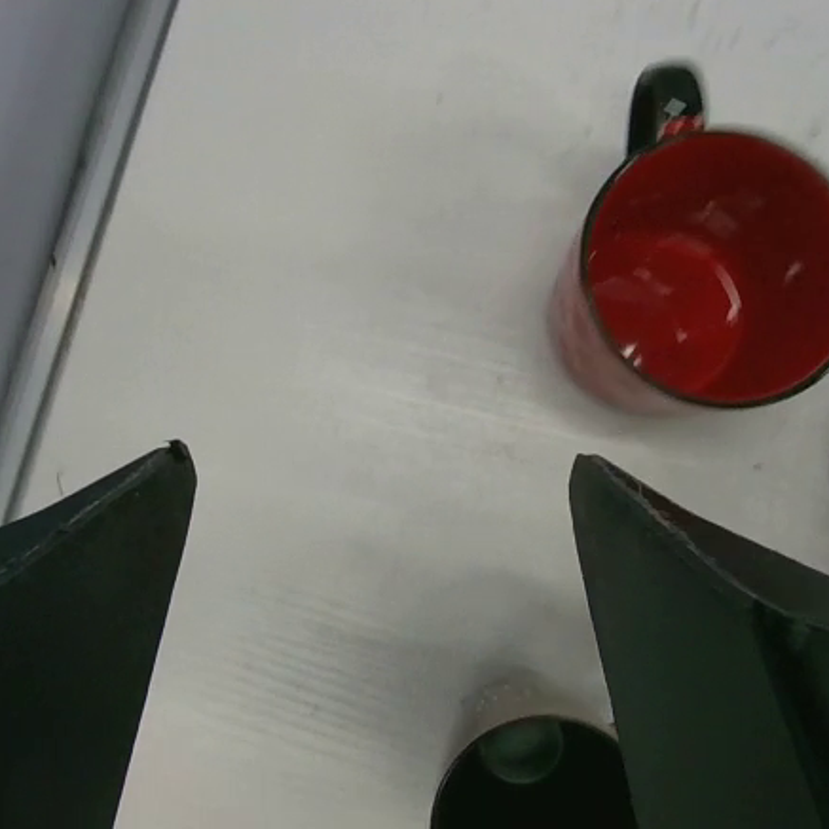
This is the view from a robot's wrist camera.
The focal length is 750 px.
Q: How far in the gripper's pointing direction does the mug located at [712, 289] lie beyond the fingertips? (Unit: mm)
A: Approx. 143 mm.
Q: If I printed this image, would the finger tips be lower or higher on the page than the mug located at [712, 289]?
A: The finger tips are lower in the image.
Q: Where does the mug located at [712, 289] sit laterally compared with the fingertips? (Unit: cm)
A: It comes to 13.0 cm to the right.
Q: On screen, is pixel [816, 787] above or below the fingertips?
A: In the picture, pixel [816, 787] is below the fingertips.
